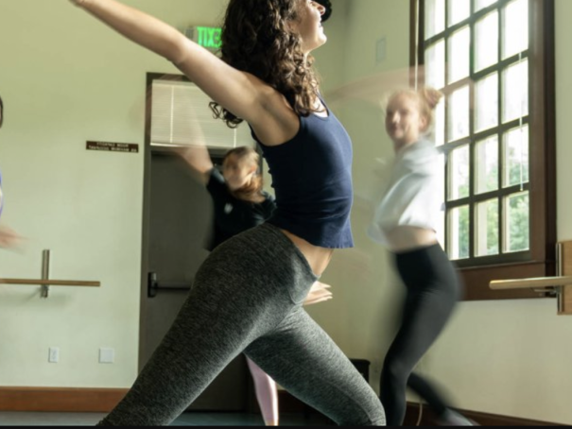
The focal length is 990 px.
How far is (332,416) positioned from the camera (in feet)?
5.65

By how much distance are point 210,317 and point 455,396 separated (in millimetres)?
4162

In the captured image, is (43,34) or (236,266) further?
(43,34)

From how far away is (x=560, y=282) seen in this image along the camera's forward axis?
3.87 metres

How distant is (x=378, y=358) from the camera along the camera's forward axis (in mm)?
6393

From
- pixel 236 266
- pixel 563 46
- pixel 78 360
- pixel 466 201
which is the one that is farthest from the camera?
pixel 78 360

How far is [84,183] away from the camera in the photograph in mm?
6748

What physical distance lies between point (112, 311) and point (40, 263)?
58 centimetres

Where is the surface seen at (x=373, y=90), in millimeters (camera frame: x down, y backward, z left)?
(-344, -2733, -243)

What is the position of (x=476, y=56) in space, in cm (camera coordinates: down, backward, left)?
(-85, -530, -102)

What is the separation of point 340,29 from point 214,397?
283 cm

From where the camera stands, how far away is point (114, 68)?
22.5ft

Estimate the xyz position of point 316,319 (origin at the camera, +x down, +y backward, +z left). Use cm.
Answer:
(73, -681, -21)

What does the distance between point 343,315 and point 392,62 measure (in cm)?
182

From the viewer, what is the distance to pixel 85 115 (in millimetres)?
6783

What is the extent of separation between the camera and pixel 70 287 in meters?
6.64

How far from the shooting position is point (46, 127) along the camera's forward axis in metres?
6.73

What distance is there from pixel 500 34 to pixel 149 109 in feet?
8.05

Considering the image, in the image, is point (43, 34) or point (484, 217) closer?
point (484, 217)

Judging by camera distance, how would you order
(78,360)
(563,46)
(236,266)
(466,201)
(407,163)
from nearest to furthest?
(236,266) → (407,163) → (563,46) → (466,201) → (78,360)

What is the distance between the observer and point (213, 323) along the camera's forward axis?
1430 mm

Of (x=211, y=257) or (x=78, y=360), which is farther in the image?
(x=78, y=360)

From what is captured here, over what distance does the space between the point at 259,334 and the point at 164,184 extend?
5470 millimetres
